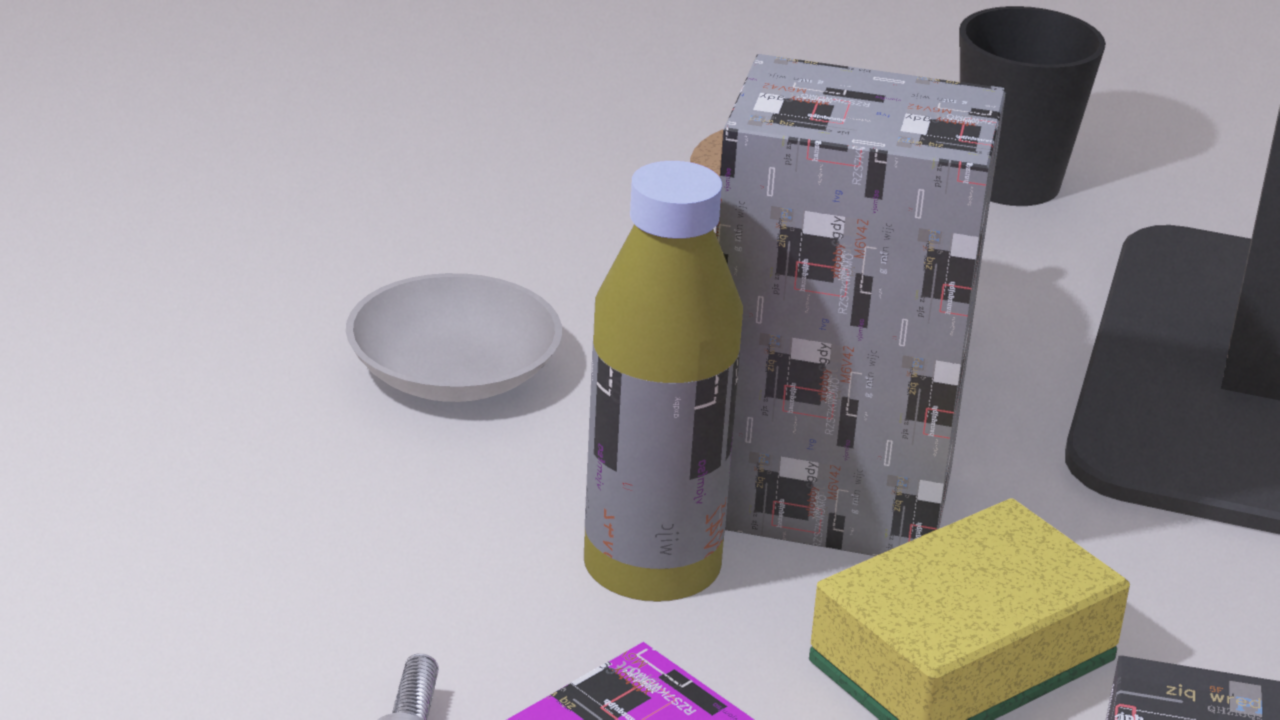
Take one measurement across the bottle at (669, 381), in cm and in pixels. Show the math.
Real span ≈ 5.0 cm
Edge pixels: (591, 377), (736, 385)
Span in pixels = √((736 - 591)² + (385 - 377)²) = 145 px
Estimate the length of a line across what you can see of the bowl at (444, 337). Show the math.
Real span ≈ 8.6 cm
Edge pixels: (347, 337), (560, 337)
Span in pixels = 560 - 347 = 213 px
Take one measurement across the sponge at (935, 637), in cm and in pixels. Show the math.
Real span ≈ 10.3 cm
Edge pixels: (834, 681), (1105, 564)
Span in pixels = √((1105 - 834)² + (681 - 564)²) = 295 px
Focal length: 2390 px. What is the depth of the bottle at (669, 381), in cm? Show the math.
Distance from the camera = focal length · real span / span in pixels = 2390 · 5.0 / 145 = 82.4 cm
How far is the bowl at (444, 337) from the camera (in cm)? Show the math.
Distance from the camera = focal length · real span / span in pixels = 2390 · 8.6 / 213 = 96.5 cm
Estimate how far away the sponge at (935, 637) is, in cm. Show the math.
Distance from the camera = focal length · real span / span in pixels = 2390 · 10.3 / 295 = 83.4 cm
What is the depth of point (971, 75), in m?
1.098
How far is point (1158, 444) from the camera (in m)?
0.941
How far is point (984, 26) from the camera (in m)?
1.126
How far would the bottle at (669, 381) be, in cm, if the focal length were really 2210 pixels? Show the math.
Distance from the camera = focal length · real span / span in pixels = 2210 · 5.0 / 145 = 76.2 cm
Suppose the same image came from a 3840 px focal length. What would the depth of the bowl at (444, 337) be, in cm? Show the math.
Distance from the camera = focal length · real span / span in pixels = 3840 · 8.6 / 213 = 155.0 cm
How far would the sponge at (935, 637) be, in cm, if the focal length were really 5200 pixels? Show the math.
Distance from the camera = focal length · real span / span in pixels = 5200 · 10.3 / 295 = 181.6 cm
